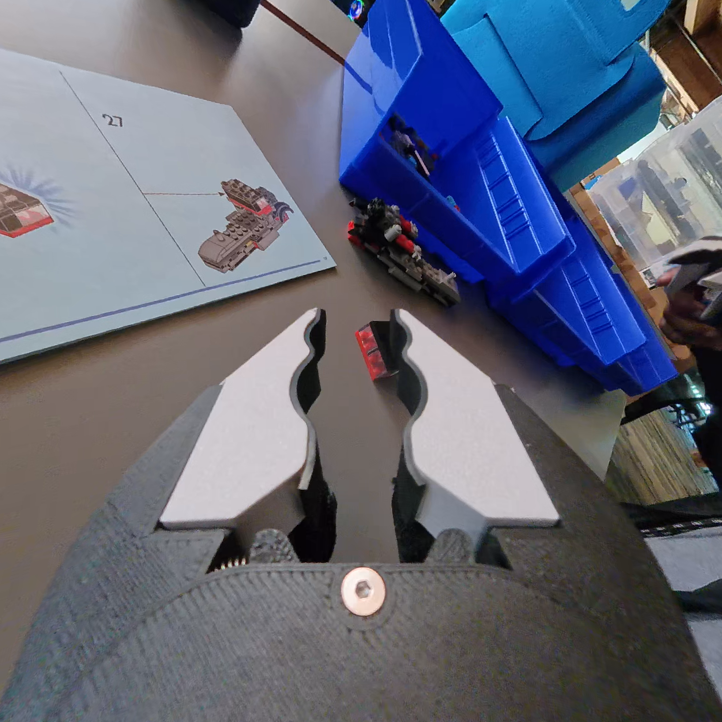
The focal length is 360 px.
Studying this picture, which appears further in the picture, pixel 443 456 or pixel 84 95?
pixel 84 95

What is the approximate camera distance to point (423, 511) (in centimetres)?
7.3

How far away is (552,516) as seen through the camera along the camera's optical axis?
0.212 ft

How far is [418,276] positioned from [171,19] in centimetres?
23.8

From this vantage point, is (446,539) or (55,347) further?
(55,347)

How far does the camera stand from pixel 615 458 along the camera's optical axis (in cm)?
306.4

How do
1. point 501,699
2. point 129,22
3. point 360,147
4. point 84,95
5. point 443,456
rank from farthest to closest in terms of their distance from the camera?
point 360,147 → point 129,22 → point 84,95 → point 443,456 → point 501,699

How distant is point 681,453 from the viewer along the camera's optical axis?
474.0 cm

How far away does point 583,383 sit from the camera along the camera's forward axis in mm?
562

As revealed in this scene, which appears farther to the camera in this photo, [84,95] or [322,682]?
[84,95]

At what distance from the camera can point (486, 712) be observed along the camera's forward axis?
4.1 cm

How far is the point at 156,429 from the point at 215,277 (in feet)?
0.248

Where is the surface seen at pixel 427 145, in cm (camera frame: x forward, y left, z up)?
(51.0, -9.7, 31.6)

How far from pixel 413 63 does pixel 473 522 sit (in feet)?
0.887

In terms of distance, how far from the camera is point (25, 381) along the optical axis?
106 millimetres

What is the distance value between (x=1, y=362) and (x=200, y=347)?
59 millimetres

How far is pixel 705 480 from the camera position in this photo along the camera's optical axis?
4884 mm

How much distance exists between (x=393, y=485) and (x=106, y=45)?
27.4 centimetres

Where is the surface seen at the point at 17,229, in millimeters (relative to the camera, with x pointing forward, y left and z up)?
(118, 115, 44)

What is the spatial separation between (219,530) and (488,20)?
29.38 inches

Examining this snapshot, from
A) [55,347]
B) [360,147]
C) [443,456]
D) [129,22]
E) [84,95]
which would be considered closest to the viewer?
[443,456]

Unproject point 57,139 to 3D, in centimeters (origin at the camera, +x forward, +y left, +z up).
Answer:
(14.1, 12.2, 9.0)

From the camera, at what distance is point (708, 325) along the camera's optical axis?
0.402 meters
